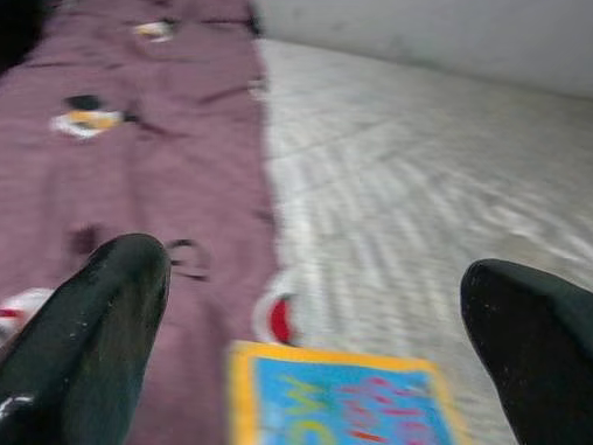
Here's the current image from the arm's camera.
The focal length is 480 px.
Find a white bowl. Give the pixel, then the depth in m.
I can't find the white bowl in this picture.

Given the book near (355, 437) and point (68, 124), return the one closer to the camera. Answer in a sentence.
The book near (355, 437) is closest.

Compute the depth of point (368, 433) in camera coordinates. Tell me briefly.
About 0.339 m from the camera.

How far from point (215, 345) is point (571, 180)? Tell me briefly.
Close to 0.838 m.

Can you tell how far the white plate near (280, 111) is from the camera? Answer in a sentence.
This photo doesn't show any white plate.

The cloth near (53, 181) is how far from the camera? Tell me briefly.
Around 0.516 m.

